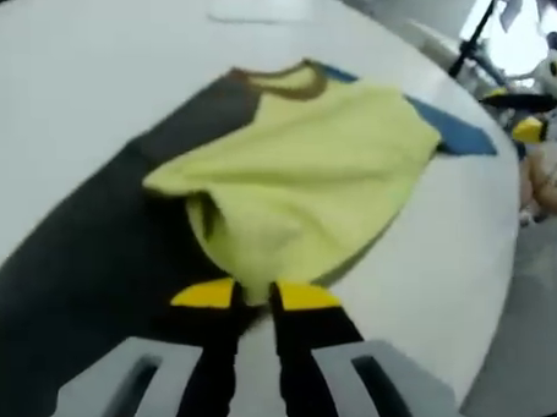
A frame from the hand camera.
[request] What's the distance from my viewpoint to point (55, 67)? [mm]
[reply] Somewhere near 179 mm.
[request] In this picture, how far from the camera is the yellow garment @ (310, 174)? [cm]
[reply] It's about 19.4 cm away.
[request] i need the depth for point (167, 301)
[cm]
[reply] Approximately 12.3 cm.
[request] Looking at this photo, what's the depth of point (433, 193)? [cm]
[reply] 25.1 cm, roughly.
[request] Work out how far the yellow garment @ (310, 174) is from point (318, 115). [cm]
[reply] It comes to 8.8 cm.
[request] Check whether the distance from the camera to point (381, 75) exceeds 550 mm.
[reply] no
